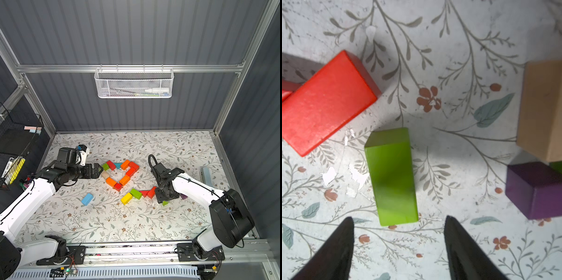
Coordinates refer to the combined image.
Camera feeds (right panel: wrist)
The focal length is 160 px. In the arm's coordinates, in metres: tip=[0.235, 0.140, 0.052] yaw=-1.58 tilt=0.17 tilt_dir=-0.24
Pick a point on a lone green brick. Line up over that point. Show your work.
Lone green brick: pixel (390, 176)
Where the gripper would land: (401, 207)
Gap right in the picture ≈ -0.007 m
Gap up in the picture ≈ 0.022 m
Picture right, in the arm's axes = (cos(yaw), sin(yaw)) = (cos(-1.58), sin(-1.58)) = (-0.009, -1.000)
Picture up, in the arm's axes = (-sin(yaw), cos(yaw)) = (1.000, -0.009)
Move = gap right · picture right + gap up · picture up = -0.007 · (-0.009, -1.000) + 0.022 · (1.000, -0.009) = (0.022, 0.007) m
New position = tip + move = (0.235, 0.140) + (0.022, 0.007) = (0.257, 0.147) m
Length of the move = √(0.022² + 0.007²) = 0.023 m
Already lined up (within 0.02 m)? 0.023 ≥ 0.02, so no
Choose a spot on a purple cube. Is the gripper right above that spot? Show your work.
Purple cube: pixel (538, 191)
Where the gripper would land: (401, 207)
Gap right in the picture ≈ 0.097 m
Gap up in the picture ≈ 0.010 m
Picture right, in the arm's axes = (cos(yaw), sin(yaw)) = (cos(-1.58), sin(-1.58)) = (-0.009, -1.000)
Picture up, in the arm's axes = (-sin(yaw), cos(yaw)) = (1.000, -0.009)
Move = gap right · picture right + gap up · picture up = 0.097 · (-0.009, -1.000) + 0.010 · (1.000, -0.009) = (0.009, -0.097) m
New position = tip + move = (0.235, 0.140) + (0.009, -0.097) = (0.244, 0.043) m
Length of the move = √(0.009² + (-0.097)²) = 0.097 m
Lined up (within 0.02 m)? 0.097 ≥ 0.02, so no
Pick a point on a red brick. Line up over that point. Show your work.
Red brick: pixel (323, 101)
Where the gripper would land: (401, 207)
Gap right in the picture ≈ -0.045 m
Gap up in the picture ≈ 0.068 m
Picture right, in the arm's axes = (cos(yaw), sin(yaw)) = (cos(-1.58), sin(-1.58)) = (-0.009, -1.000)
Picture up, in the arm's axes = (-sin(yaw), cos(yaw)) = (1.000, -0.009)
Move = gap right · picture right + gap up · picture up = -0.045 · (-0.009, -1.000) + 0.068 · (1.000, -0.009) = (0.068, 0.044) m
New position = tip + move = (0.235, 0.140) + (0.068, 0.044) = (0.303, 0.184) m
Length of the move = √(0.068² + 0.044²) = 0.081 m
Already lined up (within 0.02 m)? 0.081 ≥ 0.02, so no
